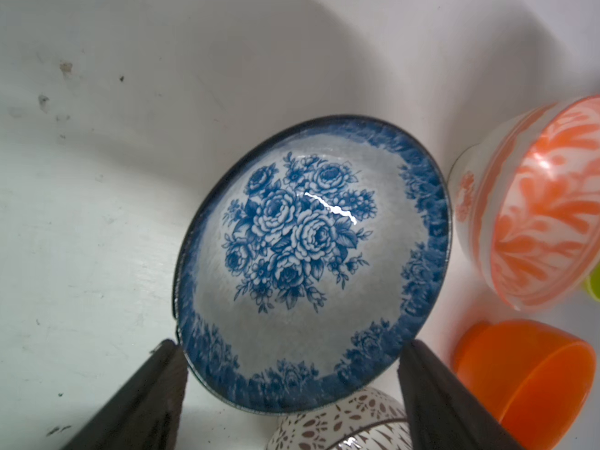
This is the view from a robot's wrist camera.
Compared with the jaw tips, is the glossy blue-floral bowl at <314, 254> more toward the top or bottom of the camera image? top
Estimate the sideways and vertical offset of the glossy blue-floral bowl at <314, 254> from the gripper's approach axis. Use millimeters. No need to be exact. right 10, down 23
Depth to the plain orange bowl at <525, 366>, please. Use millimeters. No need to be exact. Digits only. 203
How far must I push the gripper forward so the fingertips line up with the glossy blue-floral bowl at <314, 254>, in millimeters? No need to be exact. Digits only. 72
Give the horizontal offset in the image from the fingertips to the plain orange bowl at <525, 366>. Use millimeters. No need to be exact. right 152
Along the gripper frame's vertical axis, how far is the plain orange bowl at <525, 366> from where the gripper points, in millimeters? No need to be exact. down 106
